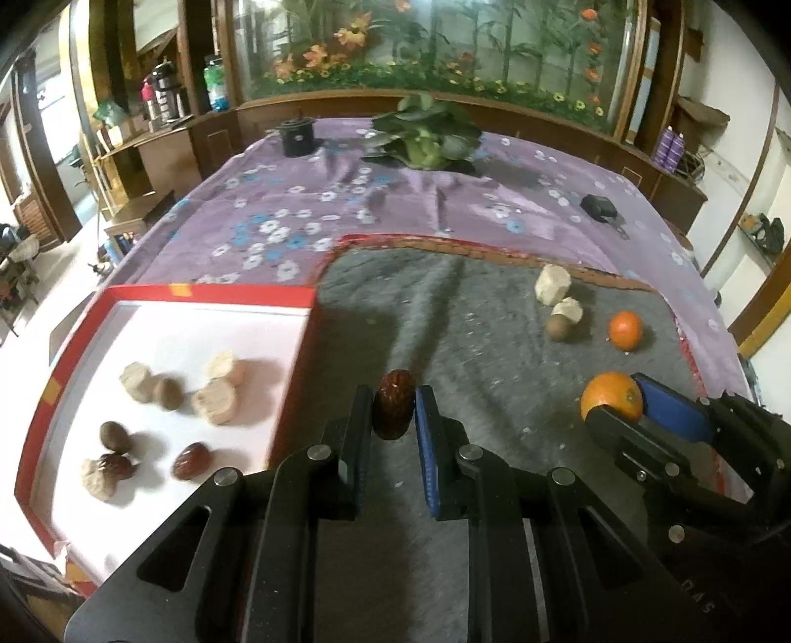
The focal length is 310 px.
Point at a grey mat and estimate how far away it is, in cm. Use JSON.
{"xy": [444, 307], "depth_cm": 24.0}
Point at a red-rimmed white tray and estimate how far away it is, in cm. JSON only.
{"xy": [206, 316], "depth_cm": 22.7}
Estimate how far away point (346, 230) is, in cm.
30.9
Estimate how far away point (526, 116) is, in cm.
98.4
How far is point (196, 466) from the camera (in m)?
0.14
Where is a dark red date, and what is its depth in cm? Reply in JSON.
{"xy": [393, 410], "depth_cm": 11.7}
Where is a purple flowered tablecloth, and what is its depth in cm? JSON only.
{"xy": [346, 198], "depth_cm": 35.6}
